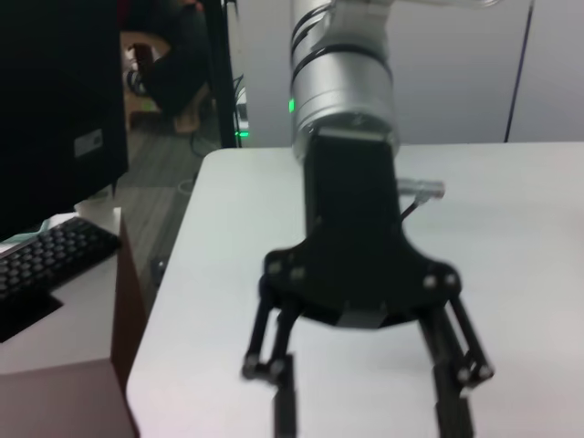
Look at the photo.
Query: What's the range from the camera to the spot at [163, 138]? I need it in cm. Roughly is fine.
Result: 245 cm.
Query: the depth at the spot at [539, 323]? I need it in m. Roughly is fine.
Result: 0.45 m.
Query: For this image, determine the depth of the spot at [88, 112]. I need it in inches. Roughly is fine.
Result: 31 in.
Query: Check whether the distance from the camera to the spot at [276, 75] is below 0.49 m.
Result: No.
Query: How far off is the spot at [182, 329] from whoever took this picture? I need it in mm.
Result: 460 mm.
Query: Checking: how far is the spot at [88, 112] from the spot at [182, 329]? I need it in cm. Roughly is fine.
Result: 46 cm.
